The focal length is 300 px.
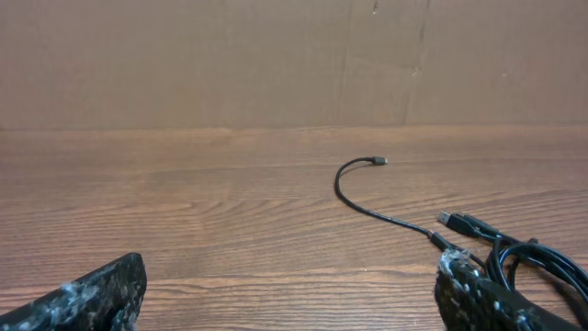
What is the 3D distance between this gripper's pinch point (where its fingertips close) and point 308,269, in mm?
221

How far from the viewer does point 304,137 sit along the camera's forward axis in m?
0.58

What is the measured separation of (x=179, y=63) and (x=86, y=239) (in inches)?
13.69

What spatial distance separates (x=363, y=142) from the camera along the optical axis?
56.2 centimetres

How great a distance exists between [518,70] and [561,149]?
18.2 centimetres

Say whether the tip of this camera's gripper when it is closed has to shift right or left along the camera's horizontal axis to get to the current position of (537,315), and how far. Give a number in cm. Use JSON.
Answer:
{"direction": "right", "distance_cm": 5.1}

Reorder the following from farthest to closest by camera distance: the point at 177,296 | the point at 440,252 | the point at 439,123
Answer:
the point at 439,123 > the point at 440,252 > the point at 177,296

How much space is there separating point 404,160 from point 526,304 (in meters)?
0.47

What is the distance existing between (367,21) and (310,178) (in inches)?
12.48

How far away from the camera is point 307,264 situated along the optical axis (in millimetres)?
309

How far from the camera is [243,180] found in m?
0.44

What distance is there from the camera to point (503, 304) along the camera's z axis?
0.218ft

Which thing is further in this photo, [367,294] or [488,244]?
[488,244]

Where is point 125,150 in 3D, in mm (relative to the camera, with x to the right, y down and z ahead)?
(-297, -28, 520)

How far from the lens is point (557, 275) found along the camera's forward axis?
29.4 centimetres

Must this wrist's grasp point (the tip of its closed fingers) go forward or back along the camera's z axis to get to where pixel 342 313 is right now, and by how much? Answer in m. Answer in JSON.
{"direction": "forward", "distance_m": 0.167}

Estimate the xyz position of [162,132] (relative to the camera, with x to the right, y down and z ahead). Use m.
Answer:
(-0.262, -0.066, 0.588)

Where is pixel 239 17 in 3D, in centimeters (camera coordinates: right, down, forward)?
(-9.7, -26.0, 52.2)

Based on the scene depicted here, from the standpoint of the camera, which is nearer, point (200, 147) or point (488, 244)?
point (488, 244)

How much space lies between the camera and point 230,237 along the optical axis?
340mm

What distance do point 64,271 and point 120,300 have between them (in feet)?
0.94

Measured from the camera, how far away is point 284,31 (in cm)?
53.9

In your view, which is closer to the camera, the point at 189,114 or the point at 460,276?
the point at 460,276

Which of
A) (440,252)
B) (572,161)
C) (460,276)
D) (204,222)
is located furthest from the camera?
(572,161)

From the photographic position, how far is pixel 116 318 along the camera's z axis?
8.2cm

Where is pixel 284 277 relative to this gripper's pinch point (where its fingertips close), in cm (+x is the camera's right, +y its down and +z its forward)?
(-0.9, 7.6, 20.0)

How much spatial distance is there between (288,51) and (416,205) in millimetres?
356
